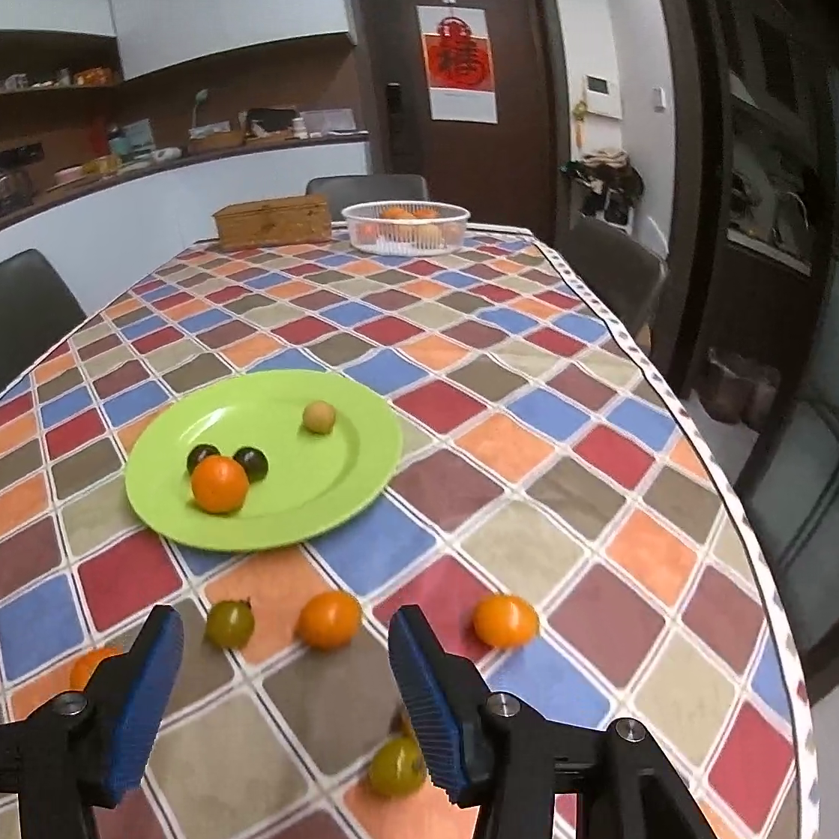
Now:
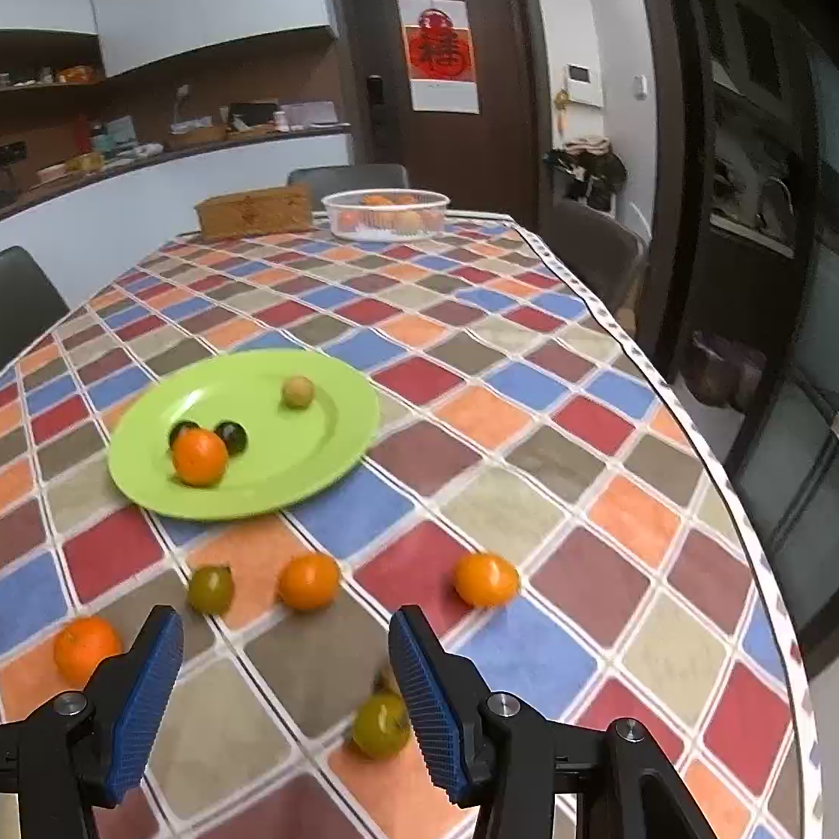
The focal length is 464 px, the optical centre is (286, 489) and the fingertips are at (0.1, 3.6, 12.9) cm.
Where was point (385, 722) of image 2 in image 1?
[402, 764]
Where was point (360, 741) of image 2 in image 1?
[376, 781]
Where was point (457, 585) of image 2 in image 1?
[477, 625]
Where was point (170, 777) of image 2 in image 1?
[187, 811]
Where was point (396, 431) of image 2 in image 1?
[417, 460]
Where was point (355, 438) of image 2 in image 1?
[378, 469]
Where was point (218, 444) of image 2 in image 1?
[238, 470]
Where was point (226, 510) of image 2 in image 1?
[246, 541]
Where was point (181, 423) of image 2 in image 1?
[200, 446]
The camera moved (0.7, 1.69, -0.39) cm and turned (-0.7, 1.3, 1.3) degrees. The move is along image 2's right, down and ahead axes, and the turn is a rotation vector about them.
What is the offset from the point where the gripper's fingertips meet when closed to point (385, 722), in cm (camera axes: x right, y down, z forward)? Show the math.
In image 1: (402, 764)
Lens distortion: too large to triangulate
Depth by eye ~ 17.8 cm
Right of the camera ~ 4.3 cm
Down from the camera ~ 10.0 cm
From the fingertips = (right, down, depth) - fingertips = (4.3, 10.0, 17.8) - (0.1, 3.6, 12.9) = (4.2, 6.4, 4.9) cm
Between the fingers? no
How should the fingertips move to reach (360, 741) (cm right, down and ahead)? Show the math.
In image 1: (376, 781)
Lens distortion: too large to triangulate
Depth by eye ~ 18.2 cm
Right of the camera ~ 3.3 cm
Down from the camera ~ 11.2 cm
From the fingertips = (right, down, depth) - fingertips = (3.3, 11.2, 18.2) - (0.1, 3.6, 12.9) = (3.2, 7.6, 5.3) cm
Between the fingers? no
